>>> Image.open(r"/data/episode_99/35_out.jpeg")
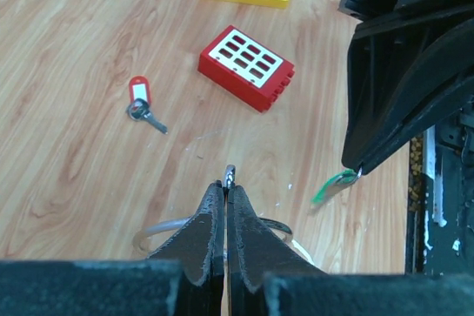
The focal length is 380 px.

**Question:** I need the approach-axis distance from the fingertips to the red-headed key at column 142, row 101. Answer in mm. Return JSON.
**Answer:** {"value_mm": 227}

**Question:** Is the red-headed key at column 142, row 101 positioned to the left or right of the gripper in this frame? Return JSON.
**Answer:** {"value": "left"}

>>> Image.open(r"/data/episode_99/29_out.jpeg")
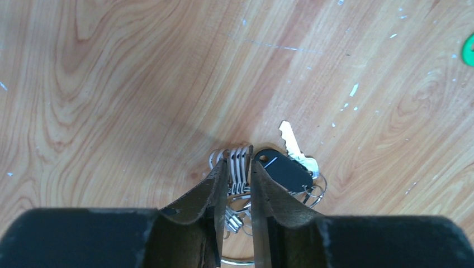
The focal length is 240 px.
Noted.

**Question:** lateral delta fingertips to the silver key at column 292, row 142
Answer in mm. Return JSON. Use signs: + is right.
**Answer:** {"right_mm": 37}

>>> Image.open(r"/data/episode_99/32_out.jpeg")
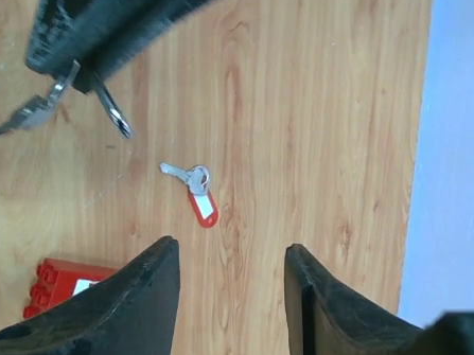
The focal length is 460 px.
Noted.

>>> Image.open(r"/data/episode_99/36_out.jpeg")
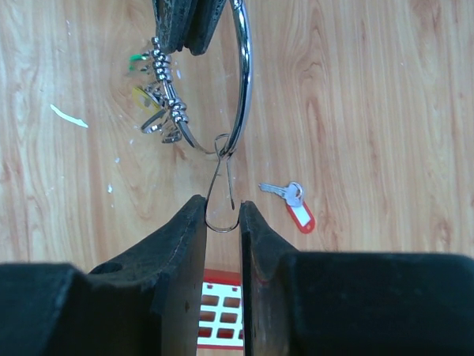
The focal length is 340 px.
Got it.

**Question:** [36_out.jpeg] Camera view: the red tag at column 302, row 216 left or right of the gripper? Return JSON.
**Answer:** {"value": "right"}

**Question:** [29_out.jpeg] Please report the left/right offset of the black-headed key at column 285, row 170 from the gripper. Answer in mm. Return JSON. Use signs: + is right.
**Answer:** {"right_mm": 33}

